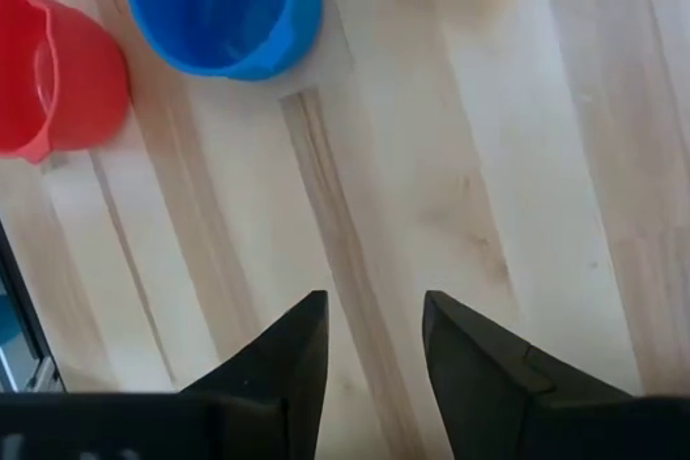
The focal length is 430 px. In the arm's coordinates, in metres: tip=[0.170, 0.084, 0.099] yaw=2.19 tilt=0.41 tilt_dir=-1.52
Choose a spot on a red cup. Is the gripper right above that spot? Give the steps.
Red cup: pixel (28, 63)
Spot straight below the gripper: (435, 247)
Error right in the picture ≈ -0.228 m
Error up in the picture ≈ 0.099 m
Picture right, in the arm's axes = (cos(yaw), sin(yaw)) = (cos(2.19), sin(2.19)) = (-0.580, 0.814)
Picture up, in the arm's axes = (-sin(yaw), cos(yaw)) = (-0.814, -0.580)
Move = error right * picture right + error up * picture up = -0.228 * (-0.580, 0.814) + 0.099 * (-0.814, -0.580) = (0.052, -0.243) m
Goal = tip + move = (0.170, 0.084) + (0.052, -0.243) = (0.222, -0.159) m
Distance to move = sqrt(0.052^2 + (-0.243)^2) = 0.249 m
Lined up (within 0.02 m)? 0.249 >= 0.02, so no
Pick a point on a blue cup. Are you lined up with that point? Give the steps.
Blue cup: pixel (241, 39)
Spot straight below the gripper: (435, 247)
Error right in the picture ≈ -0.100 m
Error up in the picture ≈ 0.104 m
Picture right, in the arm's axes = (cos(yaw), sin(yaw)) = (cos(2.19), sin(2.19)) = (-0.580, 0.814)
Picture up, in the arm's axes = (-sin(yaw), cos(yaw)) = (-0.814, -0.580)
Move = error right * picture right + error up * picture up = -0.100 * (-0.580, 0.814) + 0.104 * (-0.814, -0.580) = (-0.027, -0.142) m
Goal = tip + move = (0.170, 0.084) + (-0.027, -0.142) = (0.143, -0.058) m
Distance to move = sqrt((-0.027)^2 + (-0.142)^2) = 0.145 m
Lined up (within 0.02 m)? 0.145 >= 0.02, so no
